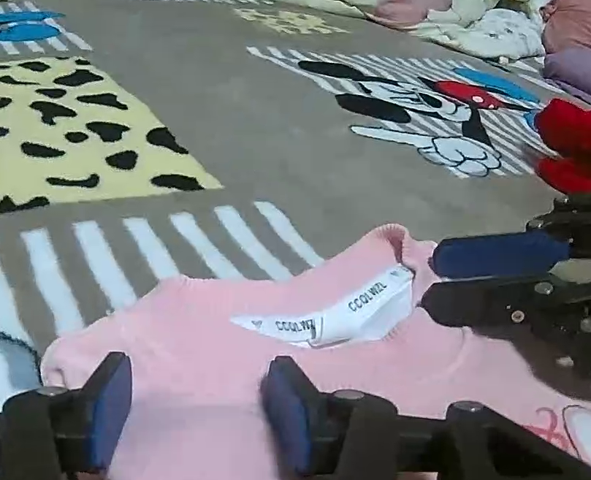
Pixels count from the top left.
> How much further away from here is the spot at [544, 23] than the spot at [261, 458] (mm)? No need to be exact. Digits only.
864
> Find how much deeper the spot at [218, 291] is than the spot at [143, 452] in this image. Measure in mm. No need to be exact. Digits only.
55
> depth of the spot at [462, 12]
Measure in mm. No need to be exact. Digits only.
873
